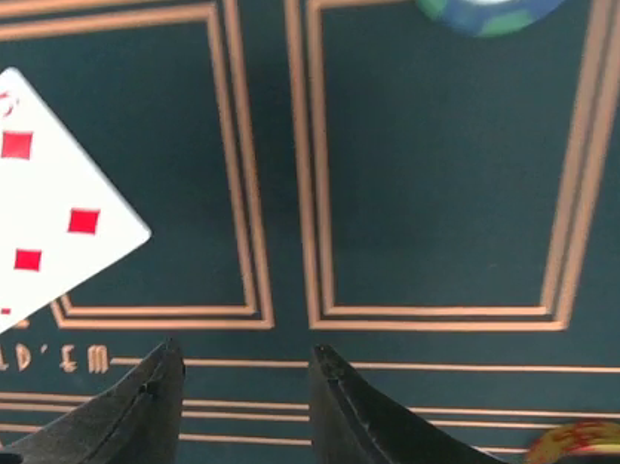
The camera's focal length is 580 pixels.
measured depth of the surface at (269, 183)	171 mm
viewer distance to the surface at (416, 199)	170 mm
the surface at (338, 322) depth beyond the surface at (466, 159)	29 mm
